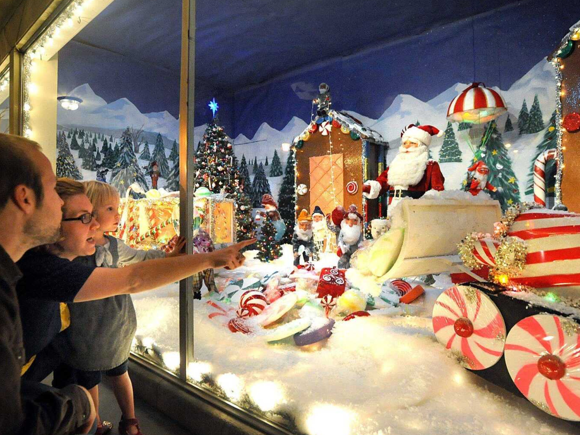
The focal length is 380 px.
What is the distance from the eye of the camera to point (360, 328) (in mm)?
2325

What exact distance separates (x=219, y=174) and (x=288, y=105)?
6.22 feet

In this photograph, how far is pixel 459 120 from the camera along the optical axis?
4.75m

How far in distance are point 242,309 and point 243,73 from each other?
473 centimetres

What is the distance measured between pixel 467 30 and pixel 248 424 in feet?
17.8

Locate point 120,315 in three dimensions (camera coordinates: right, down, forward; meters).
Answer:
(-0.84, 0.48, 1.89)

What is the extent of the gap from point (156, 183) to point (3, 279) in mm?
6646

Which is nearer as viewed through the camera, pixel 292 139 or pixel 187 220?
pixel 187 220

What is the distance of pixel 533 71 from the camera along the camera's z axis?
4.56 m

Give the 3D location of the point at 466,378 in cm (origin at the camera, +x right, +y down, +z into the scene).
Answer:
(81, 74, 170)

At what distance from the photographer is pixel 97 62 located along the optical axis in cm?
618

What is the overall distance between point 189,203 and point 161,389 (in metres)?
1.09

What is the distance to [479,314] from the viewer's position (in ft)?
5.33

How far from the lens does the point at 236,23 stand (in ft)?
15.9

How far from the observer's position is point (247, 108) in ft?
24.8

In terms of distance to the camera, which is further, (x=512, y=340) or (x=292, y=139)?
(x=292, y=139)

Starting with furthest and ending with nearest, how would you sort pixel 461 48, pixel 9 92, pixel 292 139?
pixel 292 139, pixel 461 48, pixel 9 92

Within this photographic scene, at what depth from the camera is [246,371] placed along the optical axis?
2.01m

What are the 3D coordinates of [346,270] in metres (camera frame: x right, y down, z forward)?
(0.46, 0.43, 3.07)

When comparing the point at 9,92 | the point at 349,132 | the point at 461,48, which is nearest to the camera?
the point at 9,92

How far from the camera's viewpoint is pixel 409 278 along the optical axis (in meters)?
3.62

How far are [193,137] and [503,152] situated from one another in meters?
4.24

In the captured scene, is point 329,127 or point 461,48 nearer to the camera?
point 461,48
